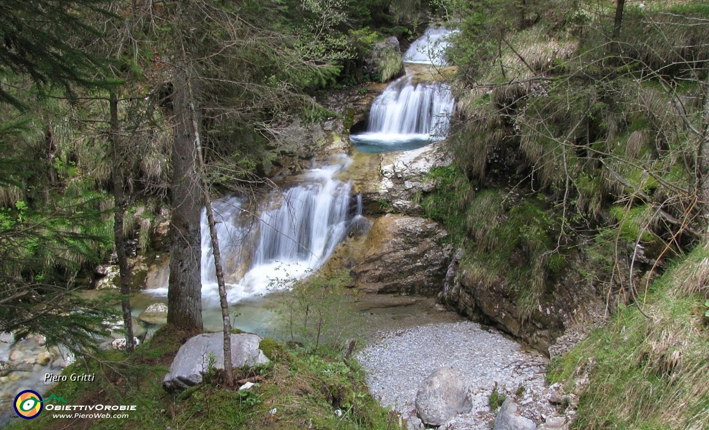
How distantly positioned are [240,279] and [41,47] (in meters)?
6.86

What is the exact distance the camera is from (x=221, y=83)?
4941 mm

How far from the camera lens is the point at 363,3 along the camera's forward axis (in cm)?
1348

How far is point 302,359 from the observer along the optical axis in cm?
443

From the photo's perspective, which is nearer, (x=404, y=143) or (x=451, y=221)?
(x=451, y=221)

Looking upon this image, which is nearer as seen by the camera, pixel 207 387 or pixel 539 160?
pixel 207 387

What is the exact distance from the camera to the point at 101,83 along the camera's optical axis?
8.13 feet

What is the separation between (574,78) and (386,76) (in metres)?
8.19

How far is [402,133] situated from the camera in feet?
39.5

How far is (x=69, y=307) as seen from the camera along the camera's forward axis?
97.6 inches

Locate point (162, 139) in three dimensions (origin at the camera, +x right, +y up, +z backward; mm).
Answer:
(-3812, 1486, -8164)

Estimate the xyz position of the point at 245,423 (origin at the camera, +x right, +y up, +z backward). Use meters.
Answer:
(-0.87, -1.66, -3.28)

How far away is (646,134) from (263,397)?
5.42 meters

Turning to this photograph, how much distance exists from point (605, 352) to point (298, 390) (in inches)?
110

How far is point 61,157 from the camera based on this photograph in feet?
29.9

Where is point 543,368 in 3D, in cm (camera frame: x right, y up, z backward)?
(227, -185, -497)

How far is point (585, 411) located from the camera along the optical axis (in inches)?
138

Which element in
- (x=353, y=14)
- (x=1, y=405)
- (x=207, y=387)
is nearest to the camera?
(x=207, y=387)

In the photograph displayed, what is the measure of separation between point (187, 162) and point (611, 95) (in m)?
5.61

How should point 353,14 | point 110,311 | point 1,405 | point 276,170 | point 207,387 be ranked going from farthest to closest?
point 353,14
point 276,170
point 1,405
point 207,387
point 110,311

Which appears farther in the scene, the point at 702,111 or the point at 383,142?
the point at 383,142

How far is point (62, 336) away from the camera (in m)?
2.44

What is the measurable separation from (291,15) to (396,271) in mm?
7421
